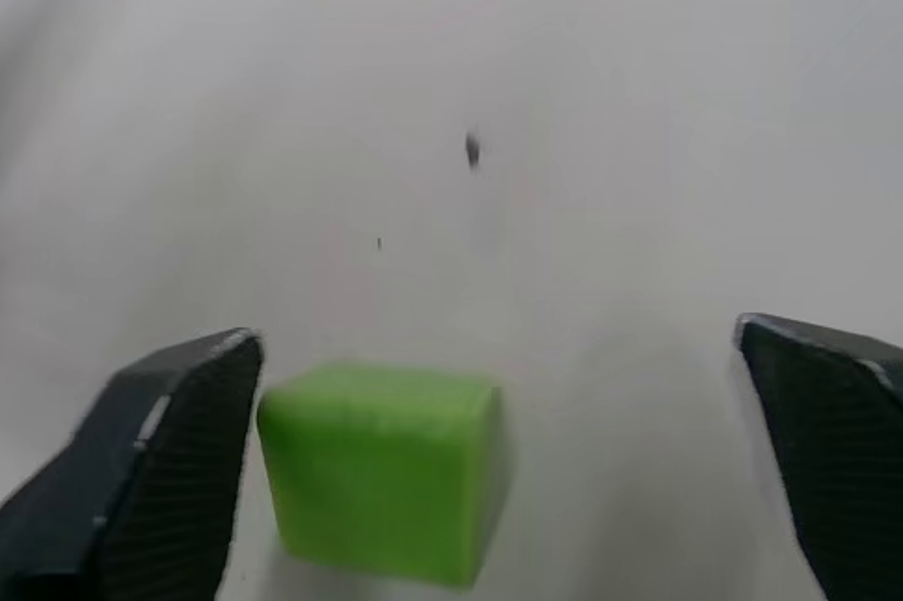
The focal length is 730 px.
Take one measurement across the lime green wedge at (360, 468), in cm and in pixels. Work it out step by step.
Actual size ≈ 3.5 cm
Endpoints: (263, 457), (509, 487)
Apparent size = √((509 − 263)² + (487 − 457)²) = 248 px
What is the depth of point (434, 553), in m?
0.10
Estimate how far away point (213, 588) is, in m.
0.08
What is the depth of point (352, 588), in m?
0.10
